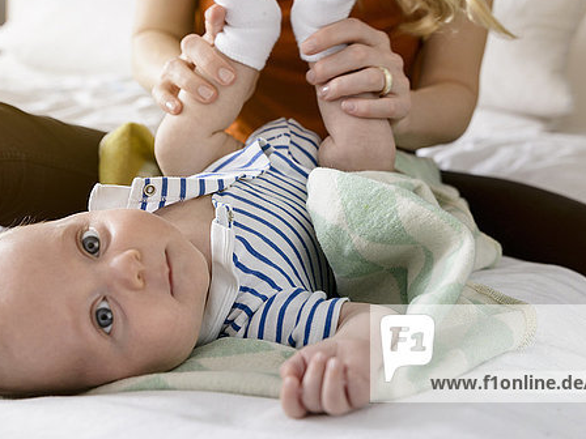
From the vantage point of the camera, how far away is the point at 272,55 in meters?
1.19

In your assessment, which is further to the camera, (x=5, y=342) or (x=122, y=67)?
(x=122, y=67)

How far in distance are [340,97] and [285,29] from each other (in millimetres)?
350

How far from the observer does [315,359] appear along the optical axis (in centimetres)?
51

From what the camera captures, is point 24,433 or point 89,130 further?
point 89,130

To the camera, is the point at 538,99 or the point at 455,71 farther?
the point at 538,99

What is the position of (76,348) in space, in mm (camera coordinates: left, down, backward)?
(177, 105, -587)

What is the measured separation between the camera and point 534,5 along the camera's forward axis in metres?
2.07

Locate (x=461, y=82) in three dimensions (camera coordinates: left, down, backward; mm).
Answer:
(-279, -227, -1192)

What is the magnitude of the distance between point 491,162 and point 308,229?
79cm

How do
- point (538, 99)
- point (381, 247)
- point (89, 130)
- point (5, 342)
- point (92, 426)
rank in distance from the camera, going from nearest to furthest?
point (92, 426) → point (5, 342) → point (381, 247) → point (89, 130) → point (538, 99)

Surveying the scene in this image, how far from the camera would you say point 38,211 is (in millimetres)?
974

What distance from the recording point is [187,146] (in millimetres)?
924

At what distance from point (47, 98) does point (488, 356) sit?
4.58 ft

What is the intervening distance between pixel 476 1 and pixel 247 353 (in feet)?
2.13

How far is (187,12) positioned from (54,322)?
82 cm

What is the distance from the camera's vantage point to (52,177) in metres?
0.98

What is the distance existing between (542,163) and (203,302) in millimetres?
1027

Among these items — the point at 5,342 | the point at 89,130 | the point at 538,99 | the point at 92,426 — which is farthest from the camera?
the point at 538,99

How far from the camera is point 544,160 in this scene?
1542 millimetres

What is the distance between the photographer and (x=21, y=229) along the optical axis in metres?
0.64

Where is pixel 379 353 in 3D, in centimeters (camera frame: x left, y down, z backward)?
(-7, 10, -54)

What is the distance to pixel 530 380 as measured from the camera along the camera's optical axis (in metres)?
0.55
